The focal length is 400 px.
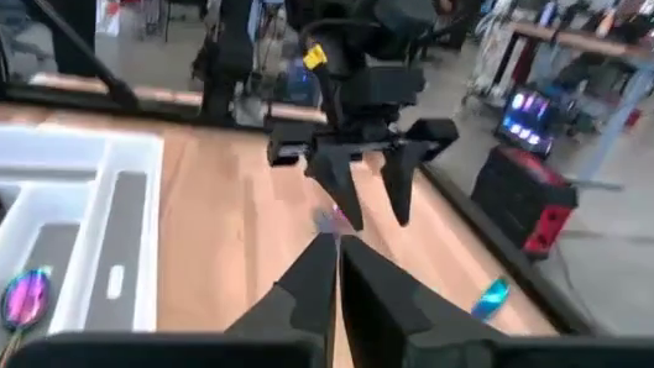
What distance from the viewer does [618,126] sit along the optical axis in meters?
3.037

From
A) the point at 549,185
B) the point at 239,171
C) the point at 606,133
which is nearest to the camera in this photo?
the point at 239,171

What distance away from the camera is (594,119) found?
10.890ft

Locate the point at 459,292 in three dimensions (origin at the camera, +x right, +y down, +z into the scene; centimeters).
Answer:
(14.4, 11.8, 44.6)

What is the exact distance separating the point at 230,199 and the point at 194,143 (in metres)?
0.170

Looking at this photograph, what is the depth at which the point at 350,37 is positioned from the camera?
38.8cm

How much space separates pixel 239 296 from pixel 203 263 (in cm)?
5.7

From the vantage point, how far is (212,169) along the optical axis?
0.565 meters

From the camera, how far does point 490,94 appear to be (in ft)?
13.559

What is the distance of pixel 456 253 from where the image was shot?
514 mm

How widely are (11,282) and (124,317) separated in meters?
0.086

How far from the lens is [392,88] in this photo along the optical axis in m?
0.343

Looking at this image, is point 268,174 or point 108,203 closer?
point 108,203

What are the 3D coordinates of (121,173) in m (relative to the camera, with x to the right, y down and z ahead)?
(-0.261, -0.013, 0.493)

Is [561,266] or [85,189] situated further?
[561,266]

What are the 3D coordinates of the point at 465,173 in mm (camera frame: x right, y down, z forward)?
(939, -72, 2796)

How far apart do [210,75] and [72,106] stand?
0.782ft

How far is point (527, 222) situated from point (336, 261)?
194.0 centimetres

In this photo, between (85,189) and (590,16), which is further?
(590,16)

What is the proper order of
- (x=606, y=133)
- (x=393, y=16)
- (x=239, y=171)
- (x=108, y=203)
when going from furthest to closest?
(x=606, y=133) > (x=239, y=171) > (x=108, y=203) > (x=393, y=16)

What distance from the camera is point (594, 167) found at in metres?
3.168

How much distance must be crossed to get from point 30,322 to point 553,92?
12.556 ft

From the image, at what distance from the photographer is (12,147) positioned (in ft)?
1.479
